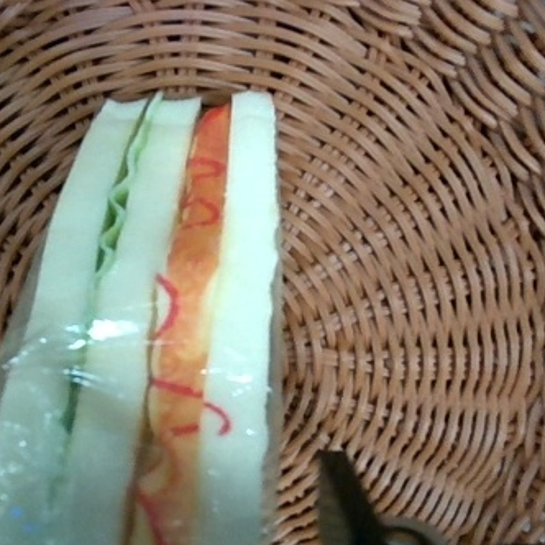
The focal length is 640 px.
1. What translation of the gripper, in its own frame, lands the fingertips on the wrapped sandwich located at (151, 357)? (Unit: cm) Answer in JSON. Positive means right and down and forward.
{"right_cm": -1, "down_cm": -4, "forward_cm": -4}
